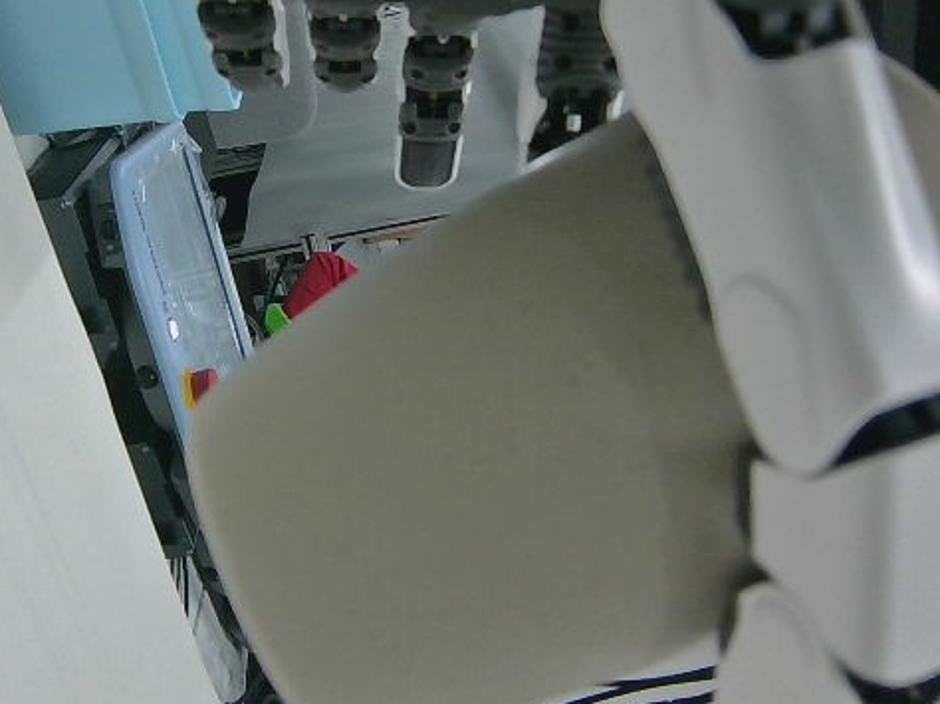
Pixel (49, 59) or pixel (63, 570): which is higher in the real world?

Pixel (49, 59).

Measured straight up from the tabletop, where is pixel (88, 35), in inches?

2.0 inches.

